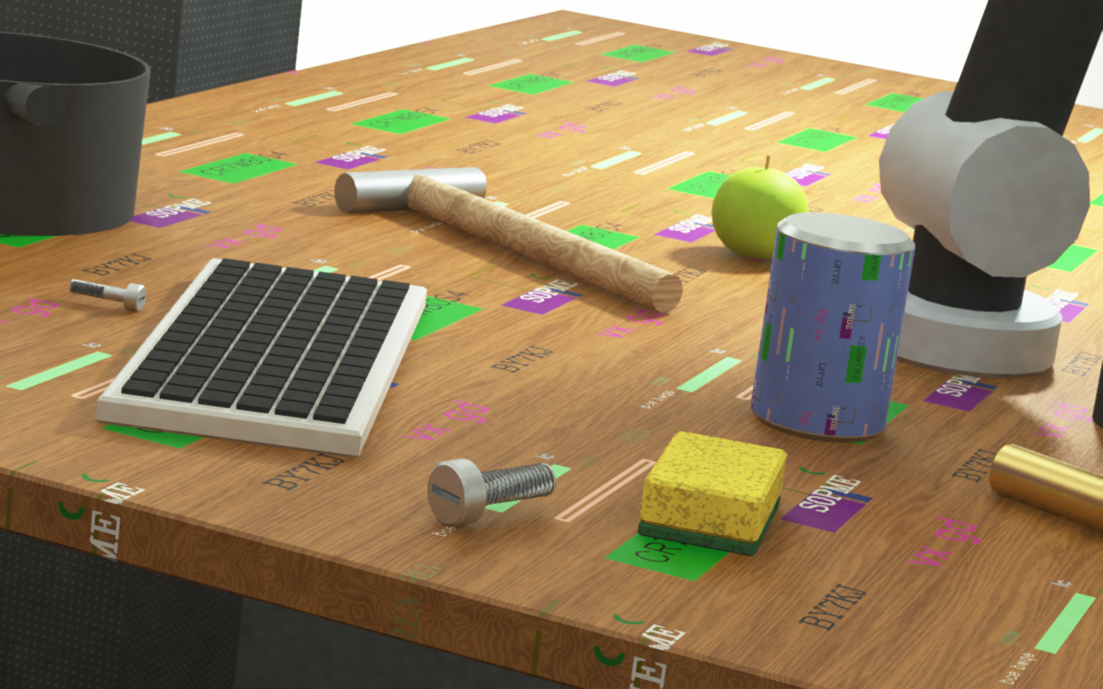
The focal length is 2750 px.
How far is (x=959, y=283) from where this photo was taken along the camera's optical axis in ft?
5.389

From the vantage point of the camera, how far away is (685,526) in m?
1.273

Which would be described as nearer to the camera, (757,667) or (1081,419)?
(757,667)

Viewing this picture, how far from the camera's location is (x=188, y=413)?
1336mm

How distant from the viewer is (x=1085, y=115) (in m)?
2.627

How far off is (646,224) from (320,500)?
695 millimetres

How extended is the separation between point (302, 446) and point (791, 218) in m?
0.308

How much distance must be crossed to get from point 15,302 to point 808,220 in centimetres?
44.2

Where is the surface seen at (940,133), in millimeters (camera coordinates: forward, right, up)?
(1639, 232, 126)

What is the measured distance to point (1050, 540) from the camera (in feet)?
4.427

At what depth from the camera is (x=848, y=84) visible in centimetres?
263.0

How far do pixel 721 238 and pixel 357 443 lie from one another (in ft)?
1.881

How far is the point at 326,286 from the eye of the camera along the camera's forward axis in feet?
5.193

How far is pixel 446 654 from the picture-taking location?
3.474 metres

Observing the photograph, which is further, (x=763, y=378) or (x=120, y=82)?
(x=120, y=82)

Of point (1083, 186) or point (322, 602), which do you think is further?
point (1083, 186)

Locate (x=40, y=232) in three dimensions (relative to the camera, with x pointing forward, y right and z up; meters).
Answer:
(1.681, -0.313, 0.069)
